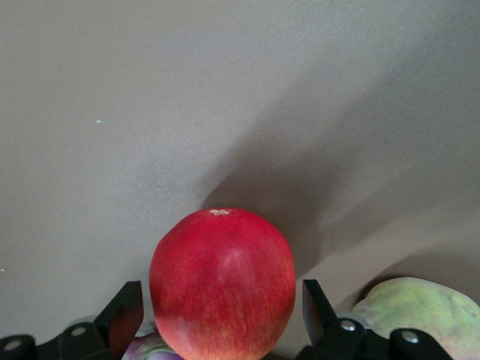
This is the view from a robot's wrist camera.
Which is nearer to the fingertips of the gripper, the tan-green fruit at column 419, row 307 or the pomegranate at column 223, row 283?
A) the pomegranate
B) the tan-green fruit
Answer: A
